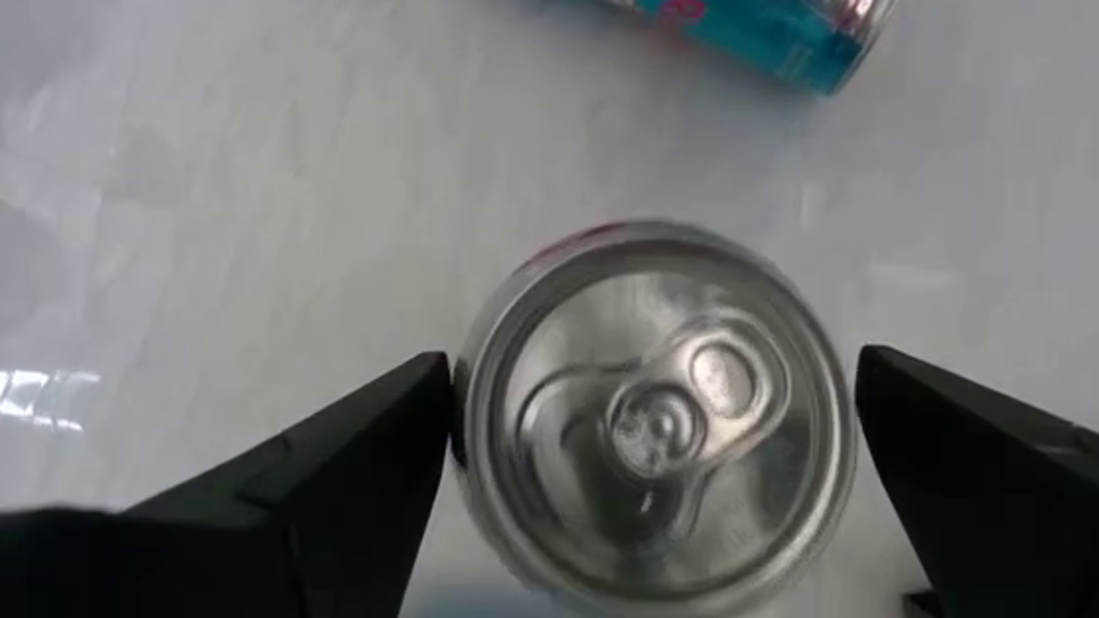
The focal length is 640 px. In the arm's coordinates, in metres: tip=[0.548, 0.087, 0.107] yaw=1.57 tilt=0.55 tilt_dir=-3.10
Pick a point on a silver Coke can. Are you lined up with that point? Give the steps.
Silver Coke can: at (654, 439)
Where the gripper would land: (651, 390)
Offset right in the image ≈ -0.001 m
Offset up in the image ≈ -0.007 m
Image right, in the arm's axes = (cos(yaw), sin(yaw)) = (cos(1.57), sin(1.57)) = (0.001, 1.000)
Image up, in the arm's axes = (-sin(yaw), cos(yaw)) = (-1.000, 0.001)
Move = offset right * image right + offset up * image up = -0.001 * (0.001, 1.000) + (-0.007) * (-1.000, 0.001) = (0.007, -0.001) m
Goal = tip + move = (0.548, 0.087) + (0.007, -0.001) = (0.555, 0.086) m
Distance to move = sqrt(0.007^2 + (-0.001)^2) = 0.007 m
Lined up (within 0.02 m)? 0.007 < 0.02, so yes
